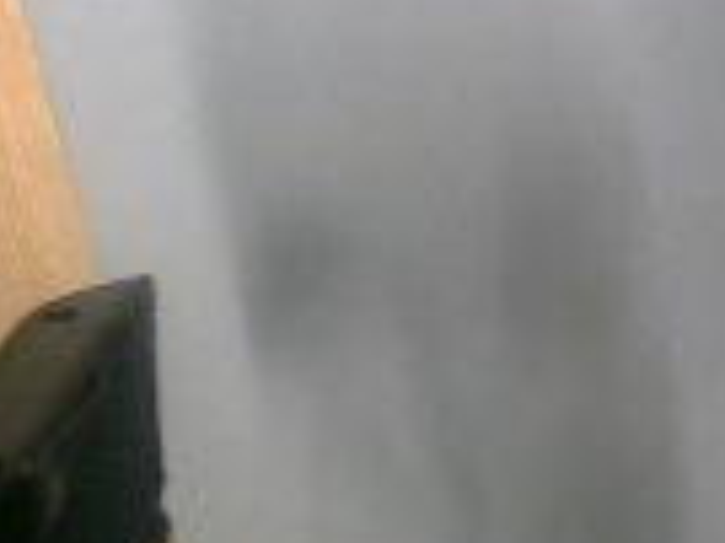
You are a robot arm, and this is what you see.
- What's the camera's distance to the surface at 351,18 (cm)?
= 13.2
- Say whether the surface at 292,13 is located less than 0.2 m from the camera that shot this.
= Yep
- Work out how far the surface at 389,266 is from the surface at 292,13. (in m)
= 0.032
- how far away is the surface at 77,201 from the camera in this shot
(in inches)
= 5.6
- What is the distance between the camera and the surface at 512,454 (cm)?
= 14.8
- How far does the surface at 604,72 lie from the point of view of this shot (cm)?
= 13.2
